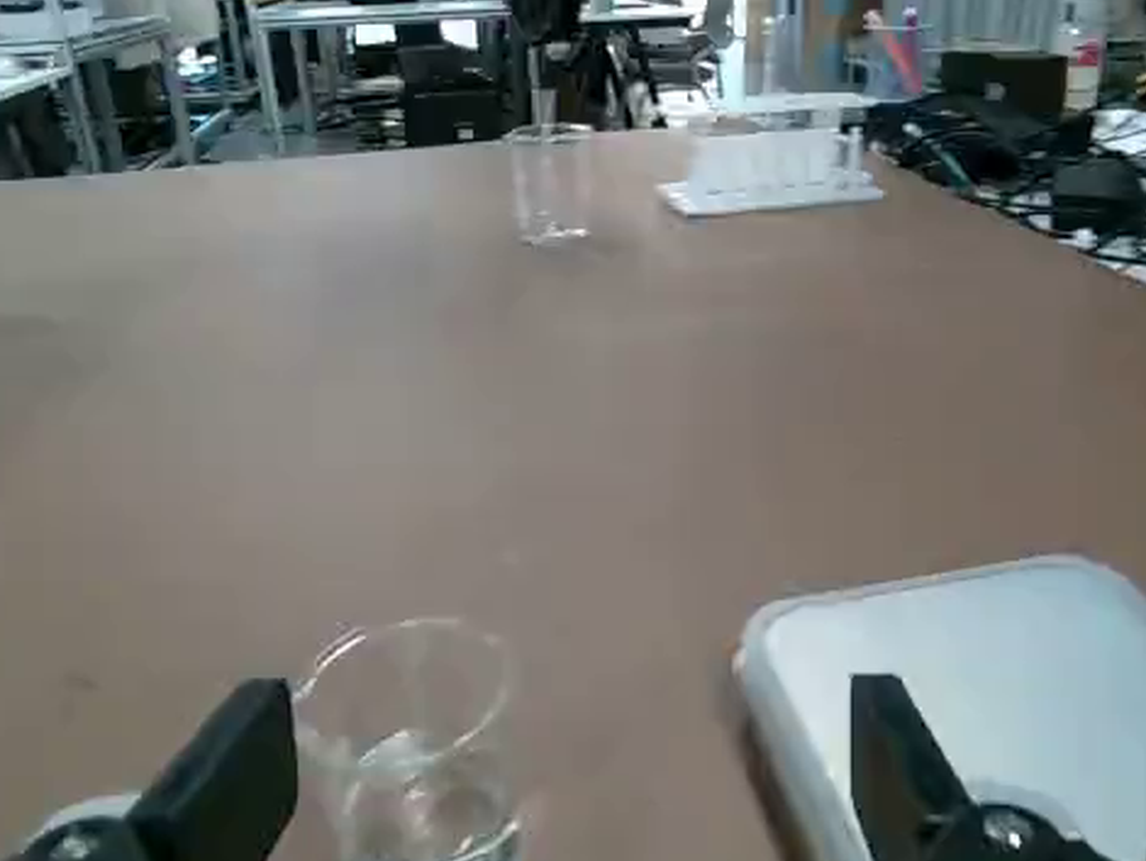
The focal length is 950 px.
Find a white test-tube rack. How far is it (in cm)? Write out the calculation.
Position in the image: (766, 169)
Opposite edges: (685, 178), (862, 163)
Size in the image = sqrt((862 - 685)^2 + (178 - 163)^2) = 178 px
Physical size ≈ 18.8 cm
Distance from the camera = focal length * physical size / size in the image = 950 * 18.8 / 178 = 100.3 cm
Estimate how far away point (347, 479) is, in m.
0.49
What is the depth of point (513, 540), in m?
0.44
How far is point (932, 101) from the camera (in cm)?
119.2
